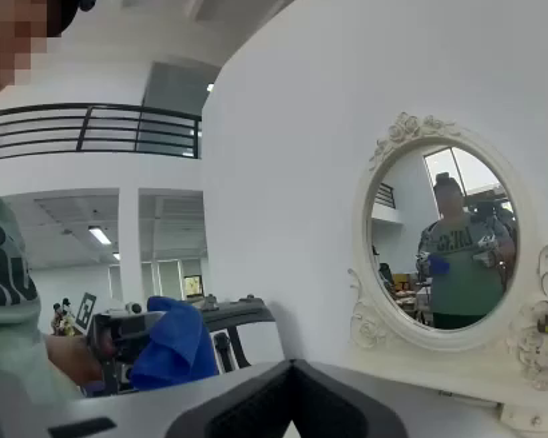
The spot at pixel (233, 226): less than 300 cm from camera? yes
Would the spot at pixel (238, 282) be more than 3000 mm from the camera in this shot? no
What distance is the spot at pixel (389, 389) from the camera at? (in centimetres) approximately 5.3 cm
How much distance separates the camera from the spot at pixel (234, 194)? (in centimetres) approximately 167.7 cm
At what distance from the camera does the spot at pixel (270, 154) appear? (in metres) approximately 1.222 m
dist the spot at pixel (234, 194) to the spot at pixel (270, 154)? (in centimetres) approximately 57.5 cm
